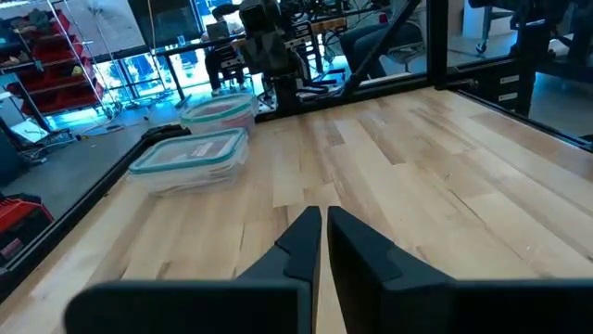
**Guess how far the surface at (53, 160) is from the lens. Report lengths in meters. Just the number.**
3.22

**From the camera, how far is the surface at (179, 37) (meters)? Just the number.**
3.43

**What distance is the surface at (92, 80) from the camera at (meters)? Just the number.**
3.63

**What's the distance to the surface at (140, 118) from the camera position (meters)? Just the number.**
3.70

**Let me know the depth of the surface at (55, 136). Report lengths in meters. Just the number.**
3.71

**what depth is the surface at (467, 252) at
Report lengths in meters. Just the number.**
0.28

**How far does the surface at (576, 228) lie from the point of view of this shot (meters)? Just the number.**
0.28

